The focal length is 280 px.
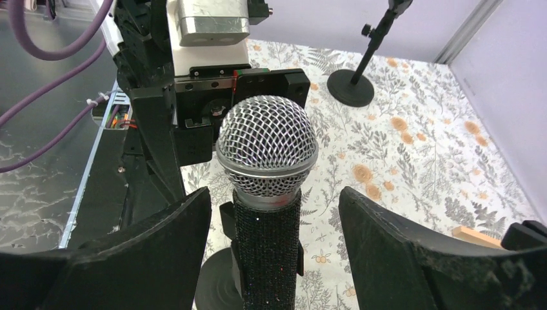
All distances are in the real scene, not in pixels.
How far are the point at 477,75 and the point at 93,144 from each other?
0.904 m

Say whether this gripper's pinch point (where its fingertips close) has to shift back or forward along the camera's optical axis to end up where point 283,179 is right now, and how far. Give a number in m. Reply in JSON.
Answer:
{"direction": "back", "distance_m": 0.023}

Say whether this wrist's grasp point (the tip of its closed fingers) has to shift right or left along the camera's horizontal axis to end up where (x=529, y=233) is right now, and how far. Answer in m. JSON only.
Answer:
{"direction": "right", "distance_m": 0.232}

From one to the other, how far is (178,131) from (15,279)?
202 millimetres

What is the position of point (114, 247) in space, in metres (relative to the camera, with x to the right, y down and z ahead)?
(-0.042, 0.023, 0.071)

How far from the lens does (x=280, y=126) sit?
0.128 metres

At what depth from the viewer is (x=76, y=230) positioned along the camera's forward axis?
38.1 cm

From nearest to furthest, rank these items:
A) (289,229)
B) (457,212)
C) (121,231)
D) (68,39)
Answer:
(121,231)
(289,229)
(457,212)
(68,39)

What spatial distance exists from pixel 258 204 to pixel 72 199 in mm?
392

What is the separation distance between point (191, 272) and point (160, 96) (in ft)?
0.405

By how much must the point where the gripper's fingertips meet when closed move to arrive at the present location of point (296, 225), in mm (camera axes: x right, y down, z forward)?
(12, 19, 9)

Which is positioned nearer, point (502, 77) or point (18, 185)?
point (18, 185)

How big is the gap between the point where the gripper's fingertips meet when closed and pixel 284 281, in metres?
0.061

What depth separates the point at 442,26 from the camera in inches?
29.67

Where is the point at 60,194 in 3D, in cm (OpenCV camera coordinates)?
(-31.5, 5.2, 40.3)

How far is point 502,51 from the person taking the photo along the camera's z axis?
2.196ft

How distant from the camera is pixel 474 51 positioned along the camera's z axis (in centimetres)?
74.6

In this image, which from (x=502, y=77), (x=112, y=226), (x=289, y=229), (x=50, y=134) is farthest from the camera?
(x=502, y=77)

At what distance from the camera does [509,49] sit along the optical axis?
65.3 centimetres

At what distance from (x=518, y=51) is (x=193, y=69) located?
77.2cm

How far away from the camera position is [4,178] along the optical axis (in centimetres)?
40.1

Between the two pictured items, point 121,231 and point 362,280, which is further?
point 362,280

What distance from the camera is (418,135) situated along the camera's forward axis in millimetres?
622

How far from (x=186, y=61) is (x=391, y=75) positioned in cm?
65.2

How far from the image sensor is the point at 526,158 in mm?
608

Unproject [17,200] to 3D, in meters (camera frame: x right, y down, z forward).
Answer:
(-0.364, 0.059, 0.388)

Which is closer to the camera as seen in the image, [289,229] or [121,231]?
[121,231]
